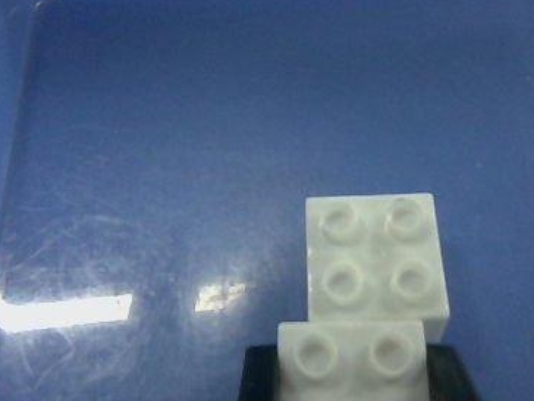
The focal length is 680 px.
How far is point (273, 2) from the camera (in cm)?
23.8
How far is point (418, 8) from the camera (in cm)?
23.4
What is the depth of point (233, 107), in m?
0.21
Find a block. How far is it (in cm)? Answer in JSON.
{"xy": [374, 248], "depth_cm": 16.4}
